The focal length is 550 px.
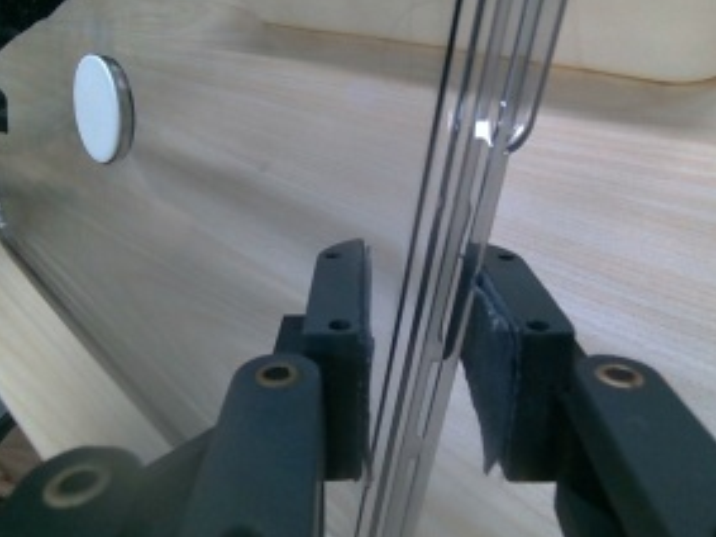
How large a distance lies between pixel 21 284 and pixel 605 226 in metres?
0.280

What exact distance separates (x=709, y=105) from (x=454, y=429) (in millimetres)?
147

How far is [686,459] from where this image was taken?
0.184ft

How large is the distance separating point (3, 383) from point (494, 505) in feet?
0.715

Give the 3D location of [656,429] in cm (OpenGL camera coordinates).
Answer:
(3.3, -1.8, -6.1)

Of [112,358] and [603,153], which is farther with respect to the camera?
[112,358]

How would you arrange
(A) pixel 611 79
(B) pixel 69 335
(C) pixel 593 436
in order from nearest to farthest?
1. (C) pixel 593 436
2. (A) pixel 611 79
3. (B) pixel 69 335

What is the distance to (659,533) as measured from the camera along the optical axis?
5.0 cm

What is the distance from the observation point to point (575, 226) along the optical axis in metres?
0.183

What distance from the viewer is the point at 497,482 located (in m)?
0.147

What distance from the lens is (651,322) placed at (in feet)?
0.514

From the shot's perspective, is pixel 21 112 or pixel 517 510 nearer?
pixel 517 510

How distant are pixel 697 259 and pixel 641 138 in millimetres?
55

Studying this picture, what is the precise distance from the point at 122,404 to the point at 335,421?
0.163 meters

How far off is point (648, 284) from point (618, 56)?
0.095 metres

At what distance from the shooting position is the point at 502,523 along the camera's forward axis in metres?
0.141

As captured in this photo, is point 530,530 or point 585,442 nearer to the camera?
point 585,442

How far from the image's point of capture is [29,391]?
236 millimetres

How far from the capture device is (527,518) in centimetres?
14.0

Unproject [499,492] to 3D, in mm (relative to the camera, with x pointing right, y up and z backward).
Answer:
(37, -59, -145)

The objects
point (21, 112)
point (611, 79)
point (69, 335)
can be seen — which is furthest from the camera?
point (21, 112)

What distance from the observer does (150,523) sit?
0.060 meters

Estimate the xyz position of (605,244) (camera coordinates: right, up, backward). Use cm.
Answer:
(8.0, 0.8, -17.6)
